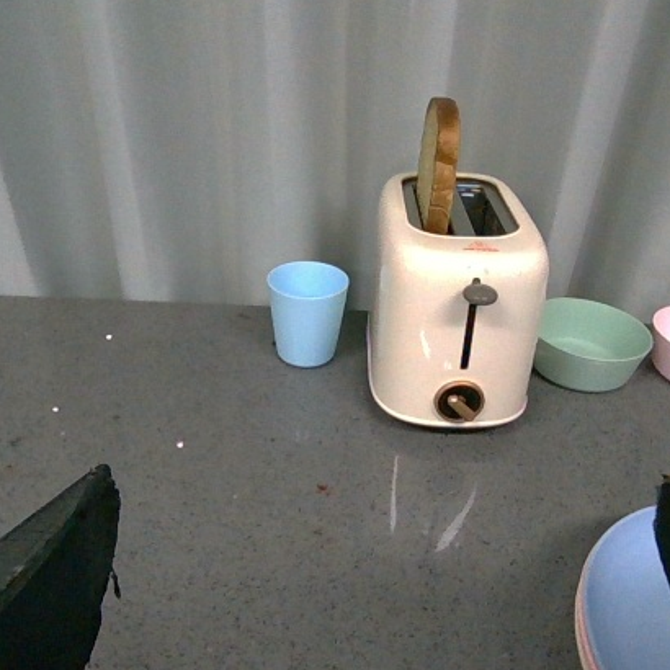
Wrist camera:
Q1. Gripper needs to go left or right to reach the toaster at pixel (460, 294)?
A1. right

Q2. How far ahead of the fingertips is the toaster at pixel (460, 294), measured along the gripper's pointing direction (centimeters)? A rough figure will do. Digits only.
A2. 36

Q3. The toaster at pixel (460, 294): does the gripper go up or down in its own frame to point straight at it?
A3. down

